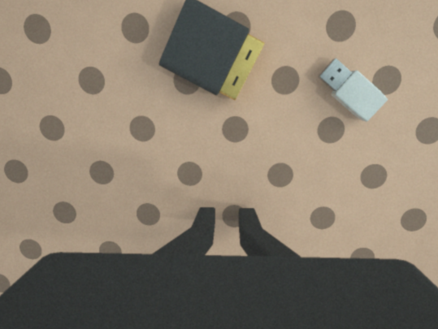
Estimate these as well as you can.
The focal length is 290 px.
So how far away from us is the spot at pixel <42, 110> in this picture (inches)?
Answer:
6.7 inches
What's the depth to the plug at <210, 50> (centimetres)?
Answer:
14.6 centimetres
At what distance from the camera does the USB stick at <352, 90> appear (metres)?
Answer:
0.149 metres
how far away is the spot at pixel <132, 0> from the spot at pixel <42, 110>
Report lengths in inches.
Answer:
3.2 inches
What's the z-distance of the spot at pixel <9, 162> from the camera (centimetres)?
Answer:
18.0 centimetres
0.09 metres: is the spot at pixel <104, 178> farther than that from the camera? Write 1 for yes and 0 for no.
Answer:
1
